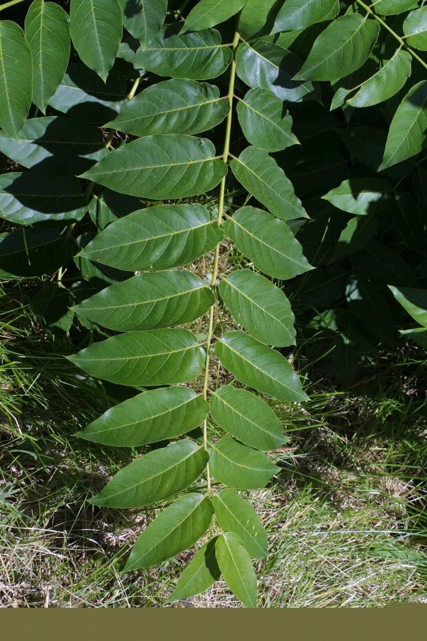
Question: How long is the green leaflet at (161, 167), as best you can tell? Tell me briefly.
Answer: Roughly 12.0 centimeters.

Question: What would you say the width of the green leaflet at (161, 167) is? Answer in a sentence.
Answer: My estimate is 5.3 centimeters.

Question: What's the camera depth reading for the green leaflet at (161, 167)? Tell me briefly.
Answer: Somewhere near 72.3 centimeters.

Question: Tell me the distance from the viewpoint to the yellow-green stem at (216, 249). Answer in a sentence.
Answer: The yellow-green stem at (216, 249) sits about 75.7 centimeters away.

